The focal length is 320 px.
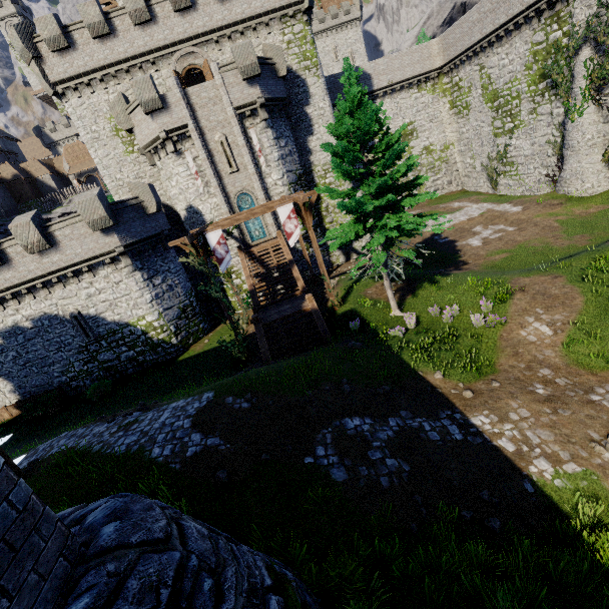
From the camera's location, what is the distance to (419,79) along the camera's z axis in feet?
114

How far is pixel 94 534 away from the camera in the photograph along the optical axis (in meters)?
3.25

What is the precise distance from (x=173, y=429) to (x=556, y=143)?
110 feet

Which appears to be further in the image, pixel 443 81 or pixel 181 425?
pixel 443 81

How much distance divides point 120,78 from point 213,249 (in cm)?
1876

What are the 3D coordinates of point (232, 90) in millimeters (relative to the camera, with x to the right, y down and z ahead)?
(-4939, -14720, 22191)

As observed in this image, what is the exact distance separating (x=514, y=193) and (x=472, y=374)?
93.4 ft

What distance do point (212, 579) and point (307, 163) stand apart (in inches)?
1135

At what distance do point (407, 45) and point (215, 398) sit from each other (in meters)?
82.1

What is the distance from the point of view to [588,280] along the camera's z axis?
43.9 feet

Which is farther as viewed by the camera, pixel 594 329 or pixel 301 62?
pixel 301 62

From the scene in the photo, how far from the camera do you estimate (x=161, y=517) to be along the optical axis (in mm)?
3721

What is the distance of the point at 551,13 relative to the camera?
22.8 meters

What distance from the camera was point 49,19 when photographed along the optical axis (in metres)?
21.8

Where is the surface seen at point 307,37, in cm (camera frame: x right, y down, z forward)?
(19, -2085, 2519)

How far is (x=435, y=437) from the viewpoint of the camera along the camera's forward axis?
898 centimetres

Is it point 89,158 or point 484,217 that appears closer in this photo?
point 484,217

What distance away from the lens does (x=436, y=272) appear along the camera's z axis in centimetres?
2002

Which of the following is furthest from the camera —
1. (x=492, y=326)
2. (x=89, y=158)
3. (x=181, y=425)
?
(x=89, y=158)

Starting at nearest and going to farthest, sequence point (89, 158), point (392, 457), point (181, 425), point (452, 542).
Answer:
point (452, 542), point (392, 457), point (181, 425), point (89, 158)

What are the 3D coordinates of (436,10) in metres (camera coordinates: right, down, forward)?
(25.21, -56.26, 61.68)

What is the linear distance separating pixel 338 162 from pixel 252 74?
13608mm

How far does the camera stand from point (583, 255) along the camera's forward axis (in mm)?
15587
